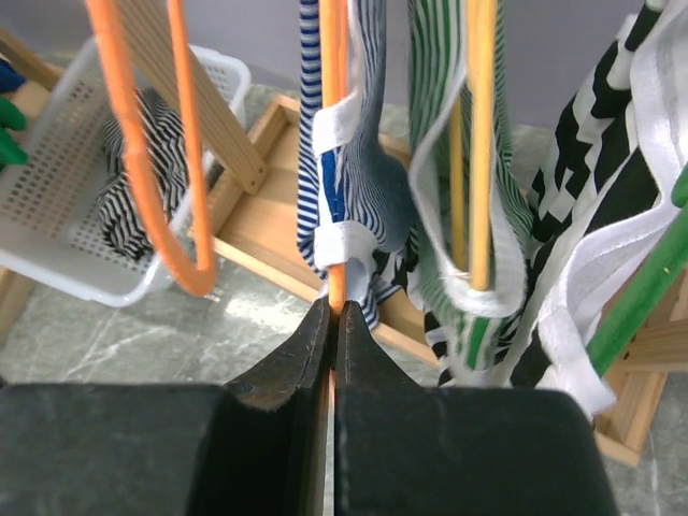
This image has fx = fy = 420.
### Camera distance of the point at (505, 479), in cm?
2.9 cm

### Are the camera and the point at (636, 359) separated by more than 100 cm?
Nope

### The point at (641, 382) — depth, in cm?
44.5 cm

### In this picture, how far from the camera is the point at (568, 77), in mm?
497 mm

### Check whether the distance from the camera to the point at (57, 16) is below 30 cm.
Nope

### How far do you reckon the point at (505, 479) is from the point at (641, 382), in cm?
52.5 cm

